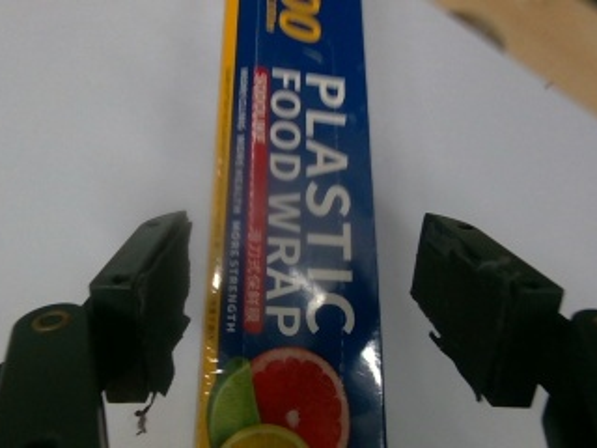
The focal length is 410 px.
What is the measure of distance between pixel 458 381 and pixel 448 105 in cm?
12.8

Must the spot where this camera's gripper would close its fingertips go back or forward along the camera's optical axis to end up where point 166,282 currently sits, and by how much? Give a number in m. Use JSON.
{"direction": "back", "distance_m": 0.032}

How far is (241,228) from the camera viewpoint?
11.3 cm

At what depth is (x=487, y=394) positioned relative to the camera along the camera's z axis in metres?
0.08

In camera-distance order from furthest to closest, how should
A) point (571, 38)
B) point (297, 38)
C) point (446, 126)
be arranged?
1. point (571, 38)
2. point (446, 126)
3. point (297, 38)

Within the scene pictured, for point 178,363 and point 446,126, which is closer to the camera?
point 178,363

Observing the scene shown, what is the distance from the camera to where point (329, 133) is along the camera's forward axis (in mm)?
126

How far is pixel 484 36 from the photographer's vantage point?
0.736 feet

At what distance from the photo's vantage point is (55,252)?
15.6 centimetres

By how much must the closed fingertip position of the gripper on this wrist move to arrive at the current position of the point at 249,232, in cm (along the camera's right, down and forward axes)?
(-1.3, -0.6, 0.0)

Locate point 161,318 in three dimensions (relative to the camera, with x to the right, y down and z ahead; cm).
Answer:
(-2.7, 1.9, 7.8)

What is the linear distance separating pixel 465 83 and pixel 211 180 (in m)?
0.14

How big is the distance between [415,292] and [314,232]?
0.102 ft

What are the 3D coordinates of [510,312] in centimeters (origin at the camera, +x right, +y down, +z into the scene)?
(3.6, 1.5, 7.3)

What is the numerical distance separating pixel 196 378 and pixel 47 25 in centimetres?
17.9

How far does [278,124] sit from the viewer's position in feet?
0.41

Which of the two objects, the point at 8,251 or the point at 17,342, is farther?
the point at 8,251

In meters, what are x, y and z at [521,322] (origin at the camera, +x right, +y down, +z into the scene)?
(0.038, 0.017, 0.073)

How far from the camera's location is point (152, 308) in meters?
0.07

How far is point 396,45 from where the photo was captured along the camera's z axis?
0.21 metres

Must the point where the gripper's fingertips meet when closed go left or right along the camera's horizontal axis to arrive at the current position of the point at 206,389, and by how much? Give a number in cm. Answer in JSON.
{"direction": "left", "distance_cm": 2.2}

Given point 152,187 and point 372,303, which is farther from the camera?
point 152,187

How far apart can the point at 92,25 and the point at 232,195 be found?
0.14 m

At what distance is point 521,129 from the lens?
209 millimetres

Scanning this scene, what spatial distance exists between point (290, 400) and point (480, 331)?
4.8 centimetres

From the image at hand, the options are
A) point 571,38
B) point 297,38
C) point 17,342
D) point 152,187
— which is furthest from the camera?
point 571,38

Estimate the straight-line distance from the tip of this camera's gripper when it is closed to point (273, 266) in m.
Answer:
0.007
